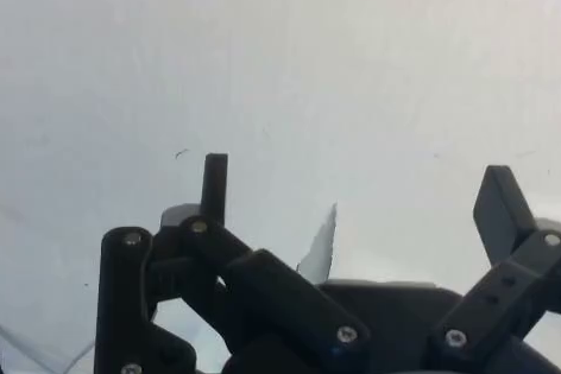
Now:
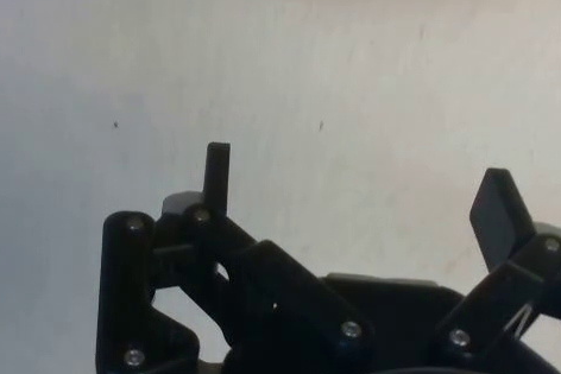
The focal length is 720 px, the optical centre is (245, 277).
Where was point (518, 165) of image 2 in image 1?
out of view
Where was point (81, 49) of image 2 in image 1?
out of view
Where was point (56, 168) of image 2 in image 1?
out of view
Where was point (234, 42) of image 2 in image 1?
out of view
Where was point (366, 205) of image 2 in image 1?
out of view
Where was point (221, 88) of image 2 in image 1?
out of view
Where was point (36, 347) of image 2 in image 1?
[91, 98]
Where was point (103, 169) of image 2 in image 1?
out of view
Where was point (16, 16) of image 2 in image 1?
out of view
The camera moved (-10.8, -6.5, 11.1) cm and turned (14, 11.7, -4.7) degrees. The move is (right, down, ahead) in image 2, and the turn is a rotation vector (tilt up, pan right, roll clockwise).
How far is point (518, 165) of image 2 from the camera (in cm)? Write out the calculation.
Match in image 1: out of view, so can't triangulate
Depth by eye ≈ 43.1 cm
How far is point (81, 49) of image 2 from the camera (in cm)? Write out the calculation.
Match in image 1: out of view, so can't triangulate
Depth by eye ≈ 38.4 cm
